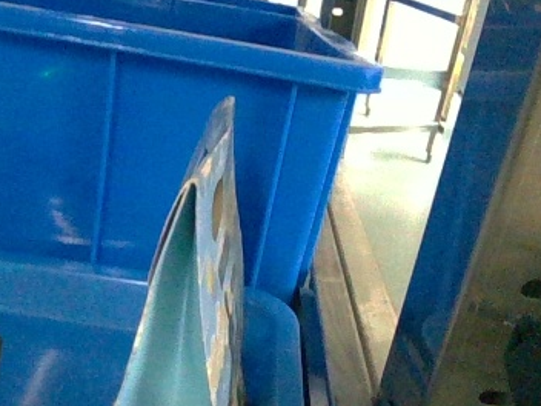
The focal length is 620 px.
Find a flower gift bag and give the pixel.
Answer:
[186, 385]

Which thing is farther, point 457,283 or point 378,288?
point 378,288

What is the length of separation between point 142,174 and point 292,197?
3.51 inches

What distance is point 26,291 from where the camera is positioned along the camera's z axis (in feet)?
1.179

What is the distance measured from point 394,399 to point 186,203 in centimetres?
17.1

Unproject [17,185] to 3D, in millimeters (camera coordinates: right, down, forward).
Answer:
(-151, -10, 356)

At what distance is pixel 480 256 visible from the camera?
20.9cm

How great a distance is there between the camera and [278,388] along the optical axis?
0.294 m

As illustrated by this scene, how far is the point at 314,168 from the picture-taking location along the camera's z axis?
36.2 cm

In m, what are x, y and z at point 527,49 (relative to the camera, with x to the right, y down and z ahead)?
(0.072, -0.044, 0.184)

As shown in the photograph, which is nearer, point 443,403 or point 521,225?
point 521,225

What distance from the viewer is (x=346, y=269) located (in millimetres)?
449

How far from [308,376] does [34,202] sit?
0.616 ft

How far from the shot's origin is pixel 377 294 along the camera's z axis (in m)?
0.425

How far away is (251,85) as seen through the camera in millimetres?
338

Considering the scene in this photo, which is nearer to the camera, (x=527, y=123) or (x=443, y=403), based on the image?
(x=527, y=123)

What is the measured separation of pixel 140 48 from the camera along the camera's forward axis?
1.057ft

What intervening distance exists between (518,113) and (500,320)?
0.075 m
